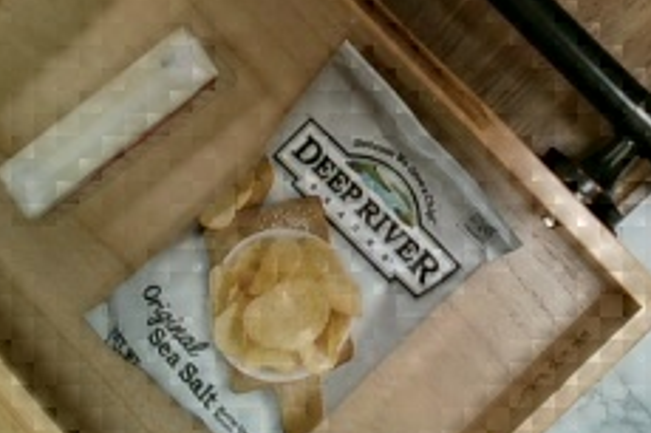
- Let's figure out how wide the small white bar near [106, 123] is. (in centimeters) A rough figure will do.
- 3cm wide.
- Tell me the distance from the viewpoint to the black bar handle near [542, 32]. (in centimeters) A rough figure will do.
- I'd estimate 39cm.
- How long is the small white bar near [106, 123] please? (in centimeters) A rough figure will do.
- Probably 12cm.
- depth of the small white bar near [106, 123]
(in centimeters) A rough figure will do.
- That's 43cm.
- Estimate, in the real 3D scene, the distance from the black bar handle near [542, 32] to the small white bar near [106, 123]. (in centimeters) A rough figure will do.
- My estimate is 22cm.
